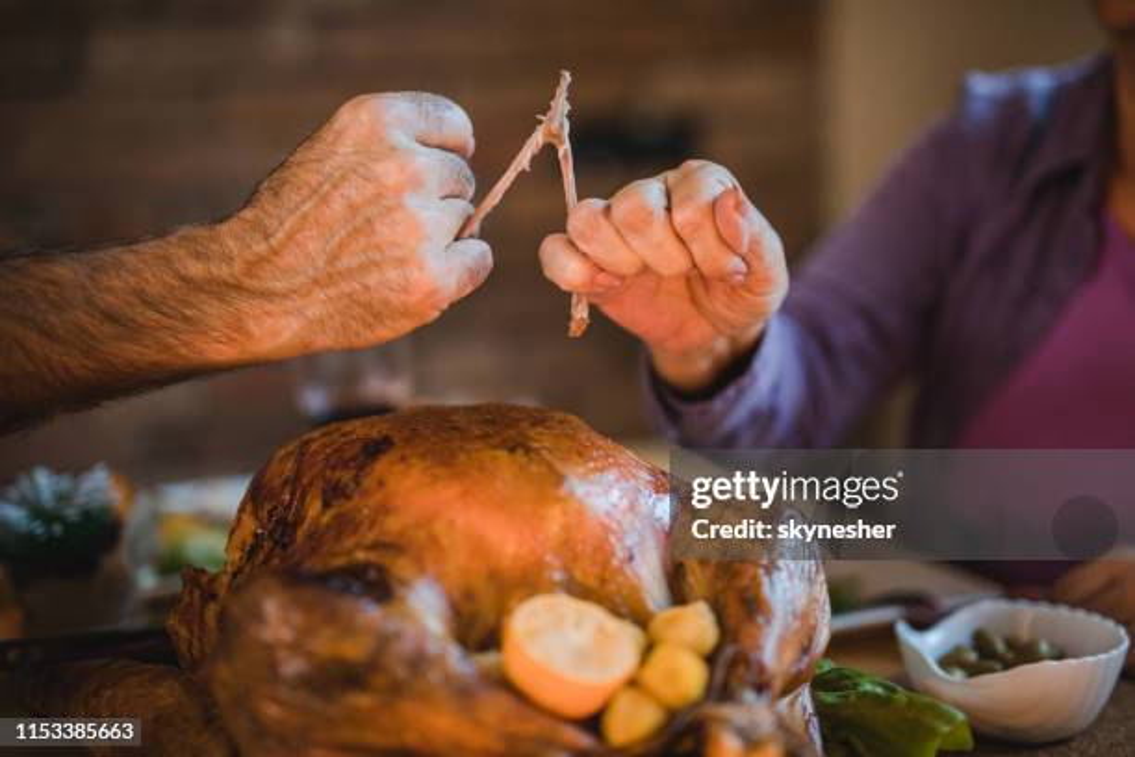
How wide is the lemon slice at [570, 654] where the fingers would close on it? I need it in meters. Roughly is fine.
Around 0.06 m across.
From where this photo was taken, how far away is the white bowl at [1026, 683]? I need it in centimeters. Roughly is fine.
The white bowl at [1026, 683] sits about 94 cm away.
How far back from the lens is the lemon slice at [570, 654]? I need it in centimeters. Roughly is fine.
Roughly 77 cm from the viewpoint.
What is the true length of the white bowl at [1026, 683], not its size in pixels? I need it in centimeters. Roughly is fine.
That's around 12 cm.
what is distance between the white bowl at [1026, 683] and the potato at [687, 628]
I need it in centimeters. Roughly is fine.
I'd say 25 cm.
